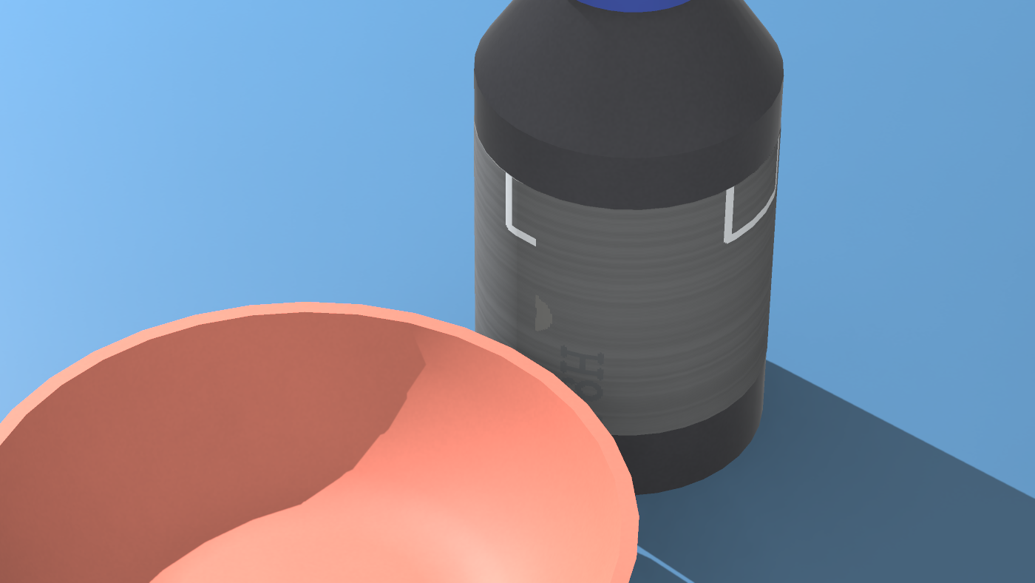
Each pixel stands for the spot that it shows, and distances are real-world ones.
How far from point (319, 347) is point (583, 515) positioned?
0.212ft

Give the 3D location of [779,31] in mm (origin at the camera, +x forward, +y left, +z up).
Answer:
(762, -58, 57)

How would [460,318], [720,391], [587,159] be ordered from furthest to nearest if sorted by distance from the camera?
1. [460,318]
2. [720,391]
3. [587,159]

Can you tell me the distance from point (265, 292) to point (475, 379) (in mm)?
73

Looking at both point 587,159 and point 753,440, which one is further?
point 753,440

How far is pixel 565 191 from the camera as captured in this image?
0.602 meters

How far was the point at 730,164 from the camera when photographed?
60.3cm

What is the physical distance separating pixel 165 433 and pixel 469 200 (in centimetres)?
10.6

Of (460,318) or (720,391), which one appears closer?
(720,391)

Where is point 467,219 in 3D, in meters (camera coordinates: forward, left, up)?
(0.709, 0.010, 0.015)

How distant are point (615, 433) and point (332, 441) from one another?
5.3 cm

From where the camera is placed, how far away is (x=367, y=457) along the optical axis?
0.639 metres

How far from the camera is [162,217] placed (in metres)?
0.709

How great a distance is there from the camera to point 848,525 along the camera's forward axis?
0.638 meters

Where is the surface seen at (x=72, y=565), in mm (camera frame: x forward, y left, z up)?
(615, 79, -49)

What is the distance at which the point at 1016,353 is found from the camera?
0.676 metres

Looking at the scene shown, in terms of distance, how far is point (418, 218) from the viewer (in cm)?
70.9

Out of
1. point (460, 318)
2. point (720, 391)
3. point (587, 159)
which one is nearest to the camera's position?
point (587, 159)

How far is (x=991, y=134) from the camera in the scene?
0.732 metres

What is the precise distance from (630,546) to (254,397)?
8.8cm

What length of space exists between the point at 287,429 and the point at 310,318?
0.021 m

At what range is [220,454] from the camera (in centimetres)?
63.8
